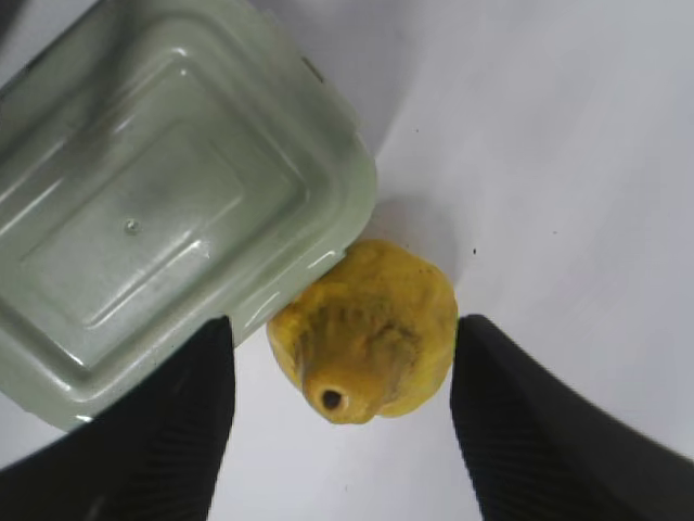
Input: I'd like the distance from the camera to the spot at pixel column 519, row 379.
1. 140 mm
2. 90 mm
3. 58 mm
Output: 2
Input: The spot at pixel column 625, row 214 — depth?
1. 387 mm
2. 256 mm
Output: 2
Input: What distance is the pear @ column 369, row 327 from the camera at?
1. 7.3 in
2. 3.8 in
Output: 1
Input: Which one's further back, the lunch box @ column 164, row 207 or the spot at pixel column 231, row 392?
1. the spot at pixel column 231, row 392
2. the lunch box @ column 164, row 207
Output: 2
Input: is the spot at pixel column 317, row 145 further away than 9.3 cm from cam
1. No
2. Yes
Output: 2
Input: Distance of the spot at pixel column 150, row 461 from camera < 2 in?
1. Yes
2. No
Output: 2
